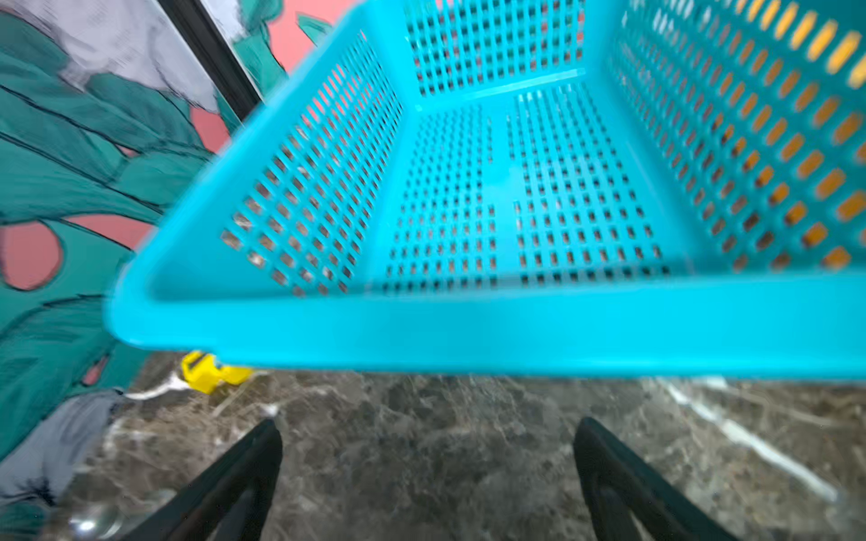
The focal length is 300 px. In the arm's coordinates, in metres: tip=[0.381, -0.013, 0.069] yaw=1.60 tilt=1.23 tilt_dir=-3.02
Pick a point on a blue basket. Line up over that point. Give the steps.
Blue basket: at (524, 186)
Going straight down, the gripper lands at: (457, 472)
Offset right in the image ≈ 0.067 m
Offset up in the image ≈ 0.164 m
Image right, in the arm's axes = (cos(yaw), sin(yaw)) = (cos(1.60), sin(1.60)) = (-0.029, 1.000)
Image up, in the arm's axes = (-sin(yaw), cos(yaw)) = (-1.000, -0.029)
Move = offset right · image right + offset up · image up = 0.067 · (-0.029, 1.000) + 0.164 · (-1.000, -0.029) = (-0.166, 0.062) m
Target = tip + move = (0.381, -0.013) + (-0.166, 0.062) = (0.215, 0.049) m
Distance to move = √((-0.166)² + 0.062²) = 0.177 m
Already lined up (within 0.02 m)? 0.177 ≥ 0.02, so no
